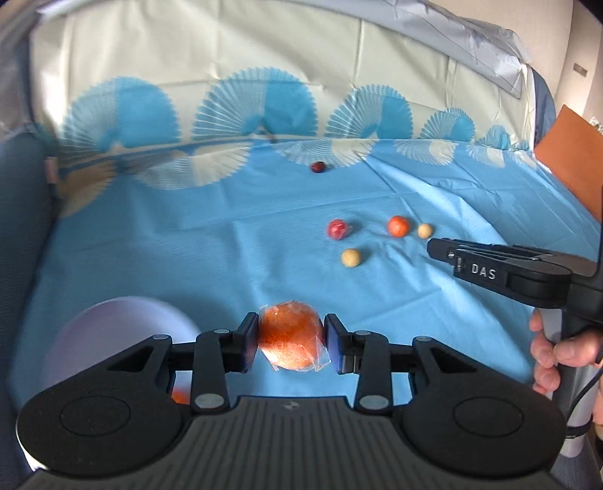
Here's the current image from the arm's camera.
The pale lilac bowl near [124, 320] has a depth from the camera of 27.0 centimetres.
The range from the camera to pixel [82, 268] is 32.1 centimetres.
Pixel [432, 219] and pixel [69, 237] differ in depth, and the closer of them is pixel [69, 237].
